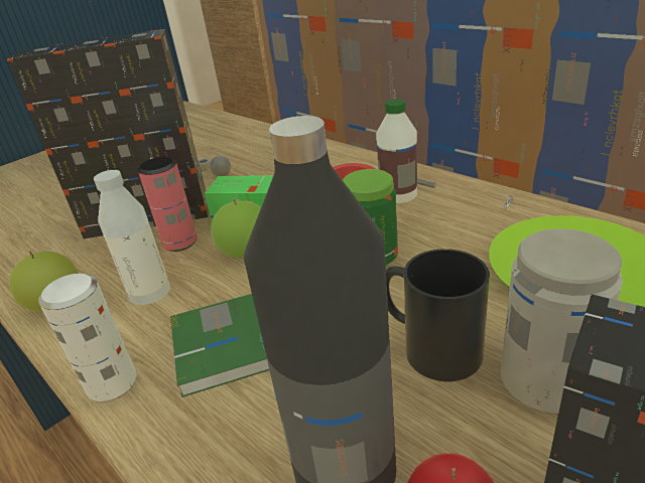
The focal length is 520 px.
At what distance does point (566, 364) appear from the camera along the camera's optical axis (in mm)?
433

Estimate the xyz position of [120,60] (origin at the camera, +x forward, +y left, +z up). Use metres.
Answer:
(0.712, 0.276, 0.247)

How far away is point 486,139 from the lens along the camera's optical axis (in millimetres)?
1192

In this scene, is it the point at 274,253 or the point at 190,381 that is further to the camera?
the point at 190,381

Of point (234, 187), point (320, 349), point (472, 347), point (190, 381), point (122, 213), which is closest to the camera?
point (320, 349)

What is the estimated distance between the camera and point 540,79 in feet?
3.419

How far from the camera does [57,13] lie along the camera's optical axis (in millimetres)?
1149

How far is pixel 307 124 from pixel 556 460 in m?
0.247

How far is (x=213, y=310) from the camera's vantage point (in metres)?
0.624

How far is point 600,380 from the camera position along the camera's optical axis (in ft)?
0.871

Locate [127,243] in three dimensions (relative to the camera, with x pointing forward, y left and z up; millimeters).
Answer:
(627, 235, -2)

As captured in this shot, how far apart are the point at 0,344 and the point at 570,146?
1.399 m

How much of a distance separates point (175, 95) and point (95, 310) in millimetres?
376

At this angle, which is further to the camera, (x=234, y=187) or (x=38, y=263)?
(x=234, y=187)

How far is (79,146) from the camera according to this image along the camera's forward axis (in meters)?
0.763

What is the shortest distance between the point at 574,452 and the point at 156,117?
2.208 feet

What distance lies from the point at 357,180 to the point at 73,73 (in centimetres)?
41.8

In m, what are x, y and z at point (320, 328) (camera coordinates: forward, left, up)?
(0.304, 0.001, -0.051)

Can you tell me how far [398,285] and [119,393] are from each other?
0.343 m

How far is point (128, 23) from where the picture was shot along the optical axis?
126.4cm

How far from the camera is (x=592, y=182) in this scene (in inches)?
41.89

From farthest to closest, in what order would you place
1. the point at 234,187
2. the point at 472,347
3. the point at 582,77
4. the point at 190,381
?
the point at 582,77
the point at 234,187
the point at 190,381
the point at 472,347

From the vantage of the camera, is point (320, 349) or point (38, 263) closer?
point (320, 349)
